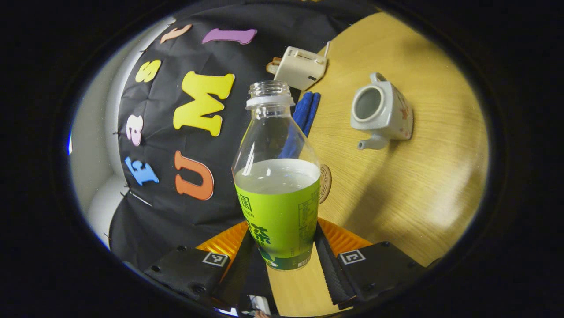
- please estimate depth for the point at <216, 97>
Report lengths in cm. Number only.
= 51.9
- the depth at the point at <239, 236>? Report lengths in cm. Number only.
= 9.9
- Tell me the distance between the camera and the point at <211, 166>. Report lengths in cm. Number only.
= 62.5
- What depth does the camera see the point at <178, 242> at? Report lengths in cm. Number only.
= 54.5
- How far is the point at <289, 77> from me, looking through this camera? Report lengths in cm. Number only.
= 41.5
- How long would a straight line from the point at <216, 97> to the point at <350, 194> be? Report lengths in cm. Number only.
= 63.9
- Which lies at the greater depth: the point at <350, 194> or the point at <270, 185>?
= point at <350, 194>
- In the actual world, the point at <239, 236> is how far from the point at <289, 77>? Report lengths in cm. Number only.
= 51.9
